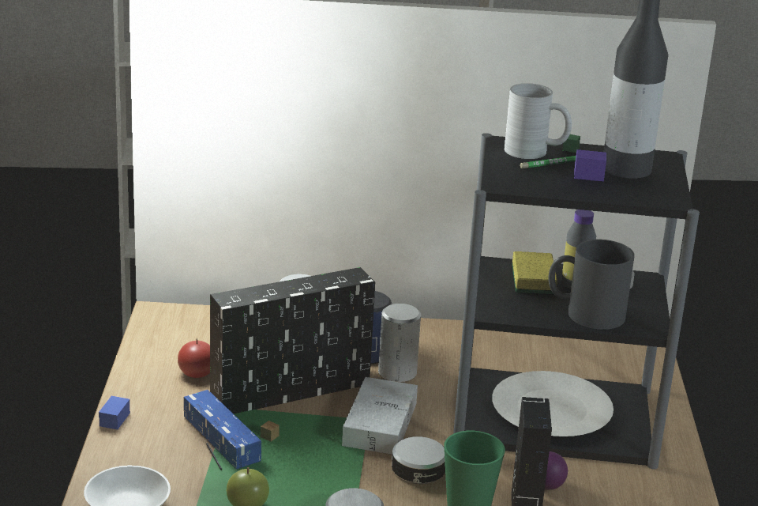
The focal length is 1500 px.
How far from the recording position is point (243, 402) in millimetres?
2431

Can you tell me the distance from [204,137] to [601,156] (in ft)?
2.55

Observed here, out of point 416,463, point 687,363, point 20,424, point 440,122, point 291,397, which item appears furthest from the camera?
point 687,363

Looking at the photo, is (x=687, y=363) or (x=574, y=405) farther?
(x=687, y=363)

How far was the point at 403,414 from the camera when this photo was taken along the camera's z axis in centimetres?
238.7

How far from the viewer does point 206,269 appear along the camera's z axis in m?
2.79

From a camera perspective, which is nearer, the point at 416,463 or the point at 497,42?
the point at 416,463

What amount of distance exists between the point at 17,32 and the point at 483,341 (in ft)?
10.25

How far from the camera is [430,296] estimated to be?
280.0cm

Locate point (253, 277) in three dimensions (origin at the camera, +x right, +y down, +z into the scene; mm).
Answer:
(-233, 45, 2792)

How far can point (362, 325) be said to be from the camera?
2.47 meters

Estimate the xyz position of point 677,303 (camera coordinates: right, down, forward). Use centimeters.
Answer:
(44.2, 7.6, 222.4)

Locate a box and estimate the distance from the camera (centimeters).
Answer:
[531,452], 214.1 centimeters

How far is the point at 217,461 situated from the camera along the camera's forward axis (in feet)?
7.57

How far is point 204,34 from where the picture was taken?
258.4cm

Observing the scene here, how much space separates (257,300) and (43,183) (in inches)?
126.33

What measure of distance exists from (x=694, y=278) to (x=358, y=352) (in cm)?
272.2

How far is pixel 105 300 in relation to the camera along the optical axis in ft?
15.24

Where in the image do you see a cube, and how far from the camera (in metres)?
(572, 143), 2.334 metres
